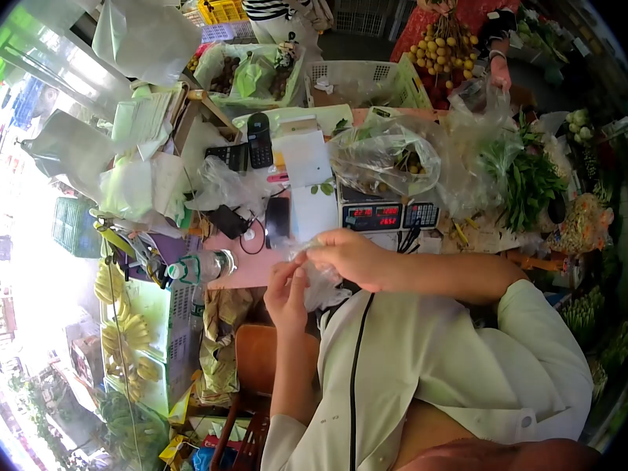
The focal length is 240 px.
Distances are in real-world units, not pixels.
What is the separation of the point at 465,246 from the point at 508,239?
10.80 inches

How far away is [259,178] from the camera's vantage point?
0.755 m

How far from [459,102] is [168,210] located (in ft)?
3.119

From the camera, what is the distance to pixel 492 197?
0.657 metres

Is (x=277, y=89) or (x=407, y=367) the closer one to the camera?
(x=407, y=367)

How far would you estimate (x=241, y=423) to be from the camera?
0.999 meters

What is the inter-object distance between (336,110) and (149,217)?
0.727 meters

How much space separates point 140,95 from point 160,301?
0.989 meters

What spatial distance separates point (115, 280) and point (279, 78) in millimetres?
1361

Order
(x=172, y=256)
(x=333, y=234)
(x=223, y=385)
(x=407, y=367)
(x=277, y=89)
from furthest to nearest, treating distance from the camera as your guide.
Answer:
(x=223, y=385) → (x=277, y=89) → (x=172, y=256) → (x=333, y=234) → (x=407, y=367)

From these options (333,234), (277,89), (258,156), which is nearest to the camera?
(333,234)

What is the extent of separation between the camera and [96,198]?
0.406m

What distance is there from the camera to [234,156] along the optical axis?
0.689 meters

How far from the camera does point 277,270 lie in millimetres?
432

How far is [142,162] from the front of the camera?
0.433m

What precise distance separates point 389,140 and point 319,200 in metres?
0.373

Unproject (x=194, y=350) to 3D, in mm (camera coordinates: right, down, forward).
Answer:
(-820, 799, 1382)

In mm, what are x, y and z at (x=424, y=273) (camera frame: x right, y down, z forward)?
(154, 52, 307)

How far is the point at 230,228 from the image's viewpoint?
0.694 meters

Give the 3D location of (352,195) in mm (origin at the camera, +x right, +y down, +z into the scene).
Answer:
(107, -111, 660)

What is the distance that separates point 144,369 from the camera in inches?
38.23

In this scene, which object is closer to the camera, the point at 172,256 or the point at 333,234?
the point at 333,234
